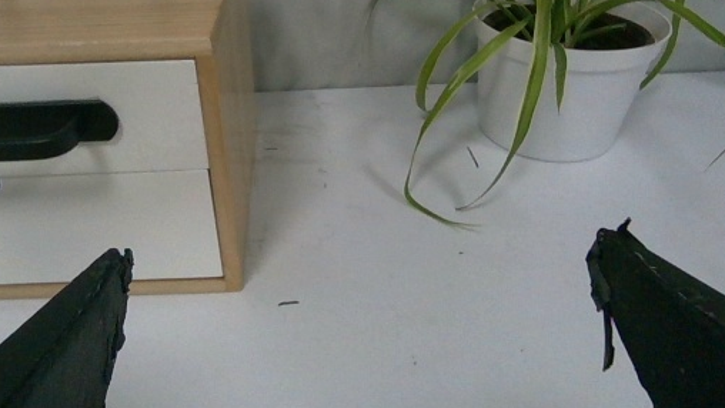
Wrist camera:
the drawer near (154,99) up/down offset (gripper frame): Down 4 inches.
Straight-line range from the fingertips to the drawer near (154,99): 10 inches.
